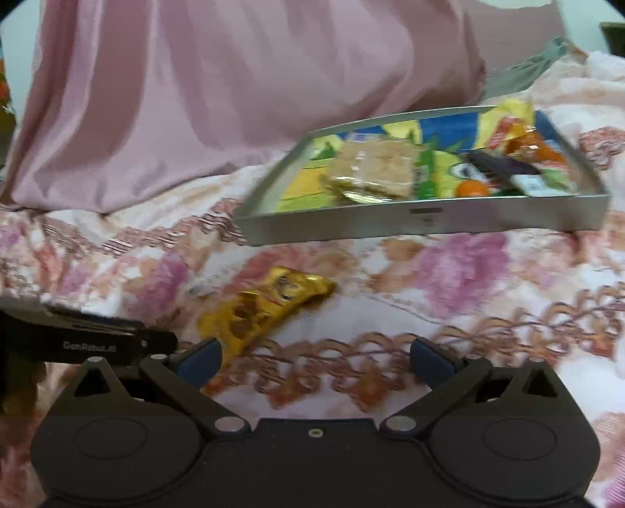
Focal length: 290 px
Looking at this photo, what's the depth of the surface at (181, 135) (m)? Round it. 0.56 metres
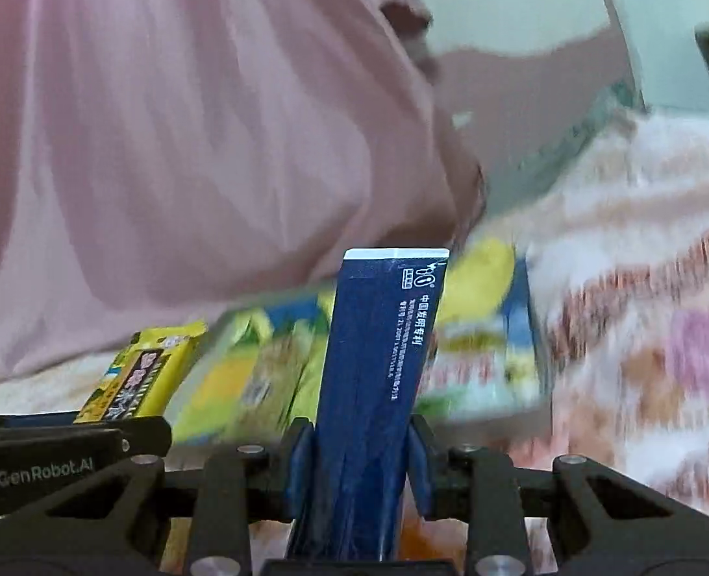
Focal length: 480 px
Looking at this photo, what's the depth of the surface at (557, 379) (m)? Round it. 0.35 metres
